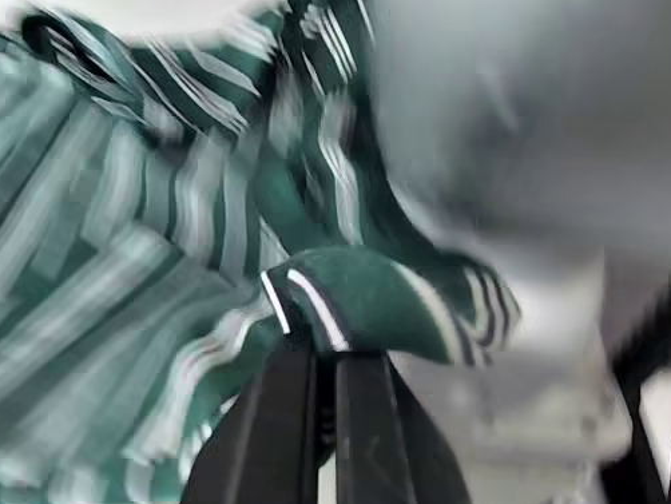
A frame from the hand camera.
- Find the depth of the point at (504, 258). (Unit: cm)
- Roughly 15.6 cm from the viewpoint.
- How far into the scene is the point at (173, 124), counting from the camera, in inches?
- I'd say 9.6 in.
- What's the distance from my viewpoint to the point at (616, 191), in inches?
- Roughly 4.9 in from the viewpoint.
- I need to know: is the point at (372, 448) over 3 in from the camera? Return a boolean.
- false
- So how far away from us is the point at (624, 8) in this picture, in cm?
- Around 9.9 cm.
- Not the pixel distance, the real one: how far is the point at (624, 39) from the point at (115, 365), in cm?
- roughly 18.2 cm
